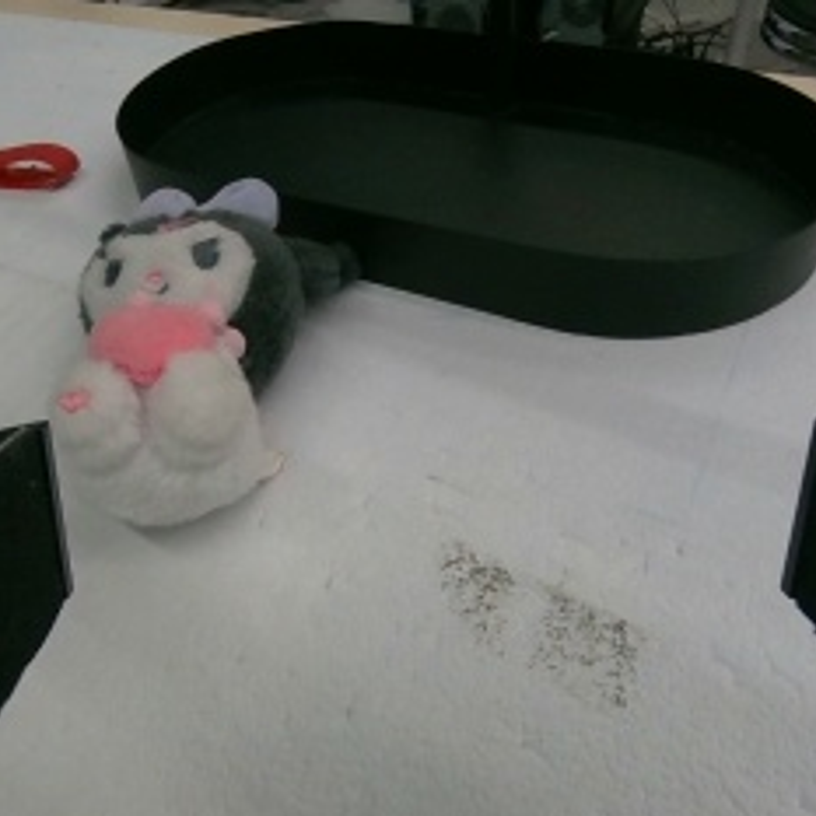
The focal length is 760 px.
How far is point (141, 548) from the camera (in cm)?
20.3
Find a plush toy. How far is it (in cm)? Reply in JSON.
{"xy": [201, 285], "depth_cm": 20.4}
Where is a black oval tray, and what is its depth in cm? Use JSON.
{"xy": [576, 187], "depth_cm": 30.9}
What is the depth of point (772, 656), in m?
0.17
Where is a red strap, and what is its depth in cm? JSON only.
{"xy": [19, 166], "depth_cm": 35.9}
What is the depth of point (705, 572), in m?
0.18
